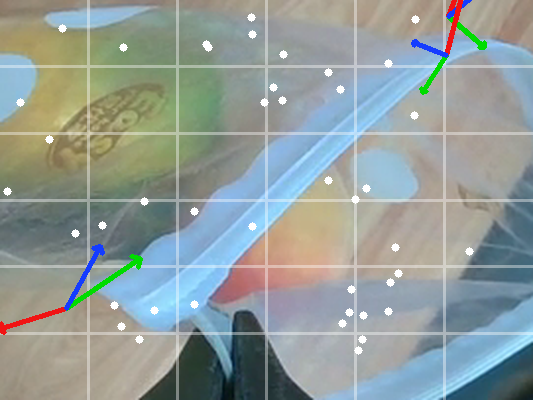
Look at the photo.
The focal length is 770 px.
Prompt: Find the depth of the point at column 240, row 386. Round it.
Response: 0.10 m

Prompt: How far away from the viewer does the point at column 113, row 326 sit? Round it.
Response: 0.38 m

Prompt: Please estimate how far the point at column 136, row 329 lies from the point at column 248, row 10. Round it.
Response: 0.19 m

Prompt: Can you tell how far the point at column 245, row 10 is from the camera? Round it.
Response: 0.44 m

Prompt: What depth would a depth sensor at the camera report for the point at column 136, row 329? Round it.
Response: 0.39 m

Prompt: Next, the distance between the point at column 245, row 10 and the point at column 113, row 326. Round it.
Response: 0.19 m

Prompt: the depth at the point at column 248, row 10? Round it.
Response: 0.44 m

